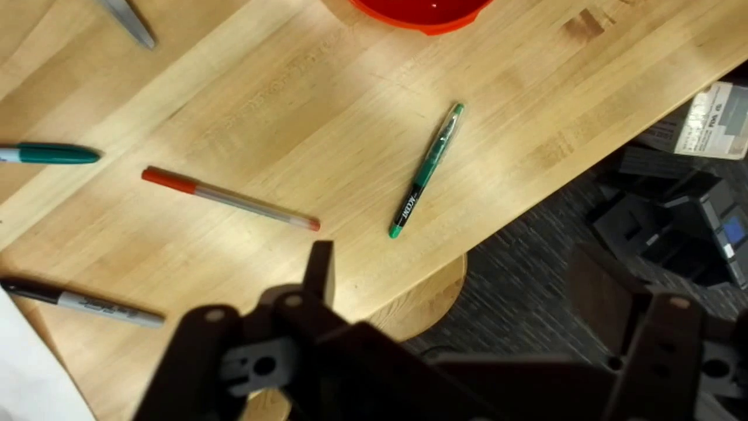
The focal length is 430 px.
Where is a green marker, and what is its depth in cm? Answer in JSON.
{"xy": [447, 130], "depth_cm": 36.9}
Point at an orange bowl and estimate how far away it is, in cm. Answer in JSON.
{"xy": [435, 16], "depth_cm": 27.9}
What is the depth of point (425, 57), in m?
0.351
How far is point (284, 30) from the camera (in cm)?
32.8
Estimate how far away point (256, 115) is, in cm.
34.8
